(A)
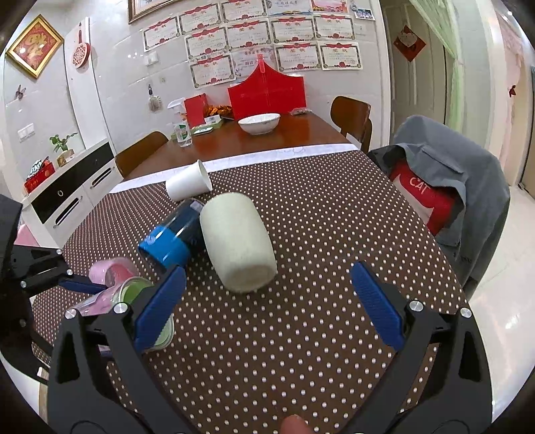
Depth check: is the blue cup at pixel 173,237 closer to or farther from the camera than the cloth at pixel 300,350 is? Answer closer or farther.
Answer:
farther
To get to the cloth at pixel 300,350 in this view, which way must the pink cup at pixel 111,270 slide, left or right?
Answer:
right
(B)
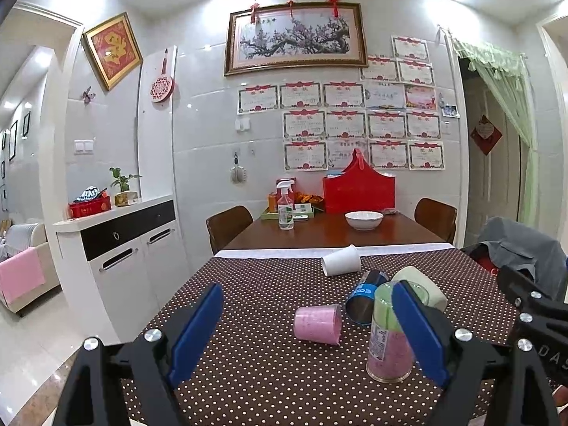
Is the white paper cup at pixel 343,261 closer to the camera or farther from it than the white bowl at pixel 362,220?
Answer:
closer
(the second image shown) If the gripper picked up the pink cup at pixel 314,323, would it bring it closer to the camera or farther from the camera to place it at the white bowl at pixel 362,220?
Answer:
farther
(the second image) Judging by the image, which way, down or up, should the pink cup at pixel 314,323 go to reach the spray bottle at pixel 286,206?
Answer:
up
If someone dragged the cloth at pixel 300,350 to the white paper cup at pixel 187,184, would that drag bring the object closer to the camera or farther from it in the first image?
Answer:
farther
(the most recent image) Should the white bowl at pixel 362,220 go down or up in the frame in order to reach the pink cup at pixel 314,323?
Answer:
down
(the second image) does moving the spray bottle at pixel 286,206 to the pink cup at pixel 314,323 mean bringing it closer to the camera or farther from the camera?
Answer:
closer
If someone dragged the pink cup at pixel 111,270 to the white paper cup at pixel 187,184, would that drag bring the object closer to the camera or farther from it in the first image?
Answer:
farther
